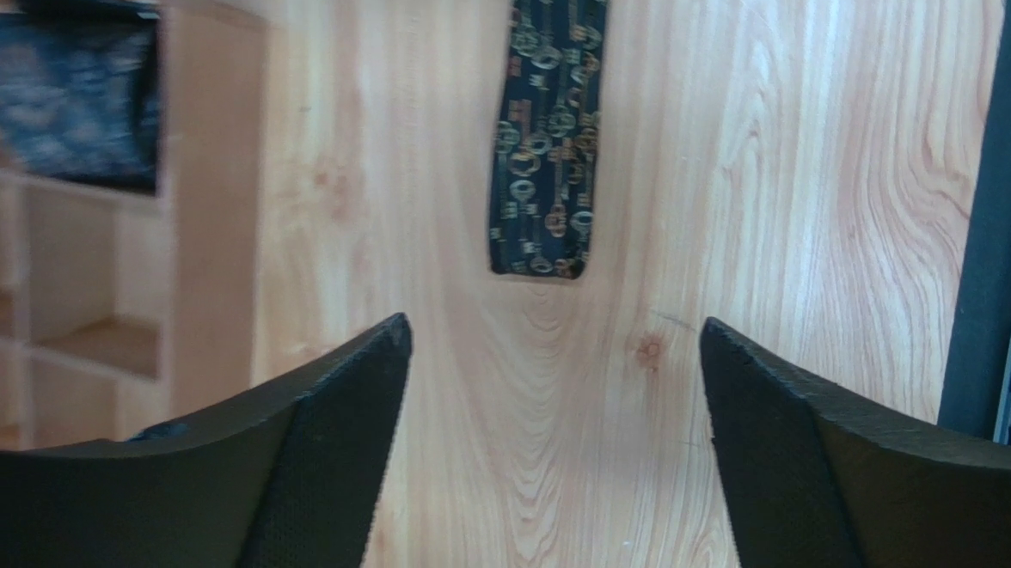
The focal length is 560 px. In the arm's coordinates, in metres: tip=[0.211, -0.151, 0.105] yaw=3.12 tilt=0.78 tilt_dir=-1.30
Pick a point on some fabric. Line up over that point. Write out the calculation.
Fabric: at (548, 122)
Where the gripper would land: (619, 278)
Error right in the picture: about -0.025 m
Error up in the picture: about 0.064 m
Picture right, in the arm's axes = (cos(yaw), sin(yaw)) = (cos(3.12), sin(3.12)) = (-1.000, 0.022)
Picture up, in the arm's axes = (-sin(yaw), cos(yaw)) = (-0.022, -1.000)
Move = error right * picture right + error up * picture up = -0.025 * (-1.000, 0.022) + 0.064 * (-0.022, -1.000) = (0.024, -0.065) m
Target = tip + move = (0.211, -0.151) + (0.024, -0.065) = (0.235, -0.216) m
Distance to move = sqrt(0.024^2 + (-0.065)^2) = 0.069 m
Already lined up (within 0.02 m)? 0.069 >= 0.02, so no
